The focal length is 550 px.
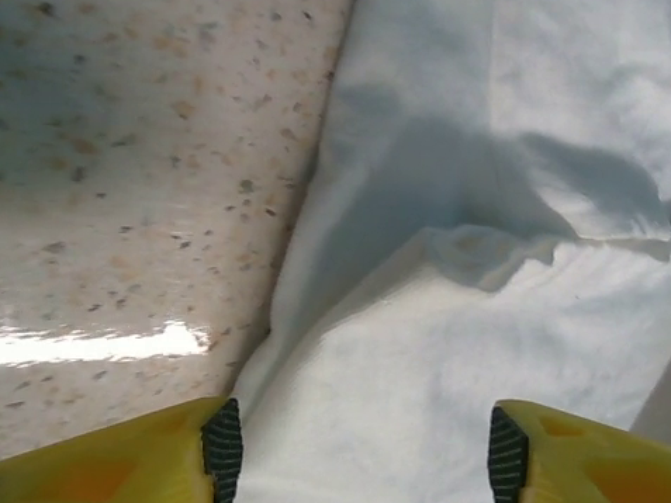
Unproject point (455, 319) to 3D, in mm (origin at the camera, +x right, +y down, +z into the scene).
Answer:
(38, 22, 175)

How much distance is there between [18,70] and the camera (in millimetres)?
87

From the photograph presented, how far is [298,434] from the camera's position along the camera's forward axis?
0.530 ft

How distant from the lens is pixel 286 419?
155mm

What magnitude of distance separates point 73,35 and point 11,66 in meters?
0.011

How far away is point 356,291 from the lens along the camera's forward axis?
0.146 meters

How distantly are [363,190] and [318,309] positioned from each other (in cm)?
3.6

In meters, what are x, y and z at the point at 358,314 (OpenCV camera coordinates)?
(0.006, 0.016, 0.144)

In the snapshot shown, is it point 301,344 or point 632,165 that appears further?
point 632,165

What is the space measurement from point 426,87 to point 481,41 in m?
0.019

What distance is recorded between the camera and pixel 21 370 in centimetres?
11.5

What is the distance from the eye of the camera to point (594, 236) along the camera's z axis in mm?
199

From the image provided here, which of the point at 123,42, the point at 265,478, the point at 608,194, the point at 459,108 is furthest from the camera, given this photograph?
the point at 608,194

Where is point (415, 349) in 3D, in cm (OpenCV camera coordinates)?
(2.5, 3.0, 17.0)

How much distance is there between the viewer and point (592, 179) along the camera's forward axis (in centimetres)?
19.2

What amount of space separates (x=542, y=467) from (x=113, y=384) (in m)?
0.098

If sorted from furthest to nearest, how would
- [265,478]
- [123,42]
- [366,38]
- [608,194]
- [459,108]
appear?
[608,194] → [265,478] → [459,108] → [366,38] → [123,42]

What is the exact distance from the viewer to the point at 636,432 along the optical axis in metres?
0.403

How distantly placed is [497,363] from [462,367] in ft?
0.071

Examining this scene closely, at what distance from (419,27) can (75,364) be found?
0.107 meters

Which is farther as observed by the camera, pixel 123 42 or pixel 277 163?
pixel 277 163

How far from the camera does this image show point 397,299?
144mm

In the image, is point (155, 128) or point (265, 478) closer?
point (155, 128)
